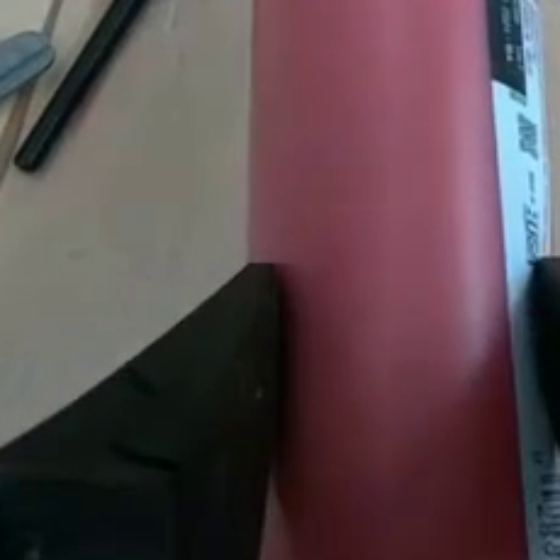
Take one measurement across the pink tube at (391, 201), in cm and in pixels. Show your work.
Real size ≈ 4.0 cm
Endpoints: (251, 203), (548, 200)
Size in pixels = √((548 − 251)² + (203 − 200)²) = 297 px
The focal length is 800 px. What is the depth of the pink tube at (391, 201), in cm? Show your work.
Depth = focal length × real size ÷ size in pixels = 800 × 4.0 ÷ 297 = 10.8 cm
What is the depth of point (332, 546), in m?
0.089
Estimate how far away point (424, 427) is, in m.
0.090
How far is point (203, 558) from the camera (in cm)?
6.7
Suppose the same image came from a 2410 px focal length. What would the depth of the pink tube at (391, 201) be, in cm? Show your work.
Depth = focal length × real size ÷ size in pixels = 2410 × 4.0 ÷ 297 = 32.5 cm
